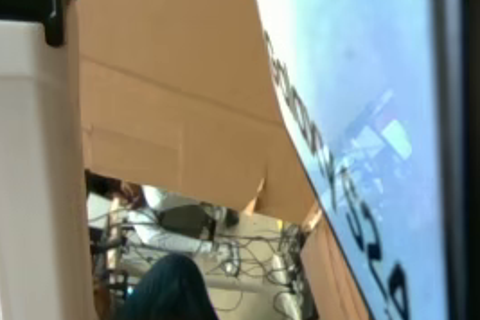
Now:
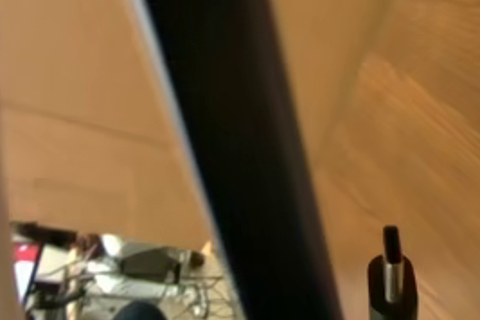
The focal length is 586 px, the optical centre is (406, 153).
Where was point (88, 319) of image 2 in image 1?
[127, 266]
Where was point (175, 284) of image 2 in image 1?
[209, 241]
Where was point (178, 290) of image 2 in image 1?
[212, 246]
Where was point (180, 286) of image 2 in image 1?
[214, 243]
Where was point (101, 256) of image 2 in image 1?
[142, 207]
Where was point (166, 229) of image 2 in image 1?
[213, 187]
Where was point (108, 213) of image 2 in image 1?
[156, 165]
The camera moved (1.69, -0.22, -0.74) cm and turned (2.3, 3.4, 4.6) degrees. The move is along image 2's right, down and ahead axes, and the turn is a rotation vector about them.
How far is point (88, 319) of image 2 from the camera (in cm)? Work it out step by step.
Match in image 1: (127, 266)
Lens distortion: small
Without the rotation = (127, 266) rotated by (-2.3, -3.4, -4.6) degrees = (92, 319)
Disparity in x = 92 - 88 = 4 px, too small to triangulate
Estimated depth ≈ 286.1 cm
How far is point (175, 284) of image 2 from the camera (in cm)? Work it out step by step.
Match in image 1: (209, 241)
Lens distortion: small
Without the rotation = (209, 241) rotated by (-2.3, -3.4, -4.6) degrees = (177, 285)
Disparity in x = 177 - 175 = 2 px, too small to triangulate
Estimated depth ≈ 339.6 cm
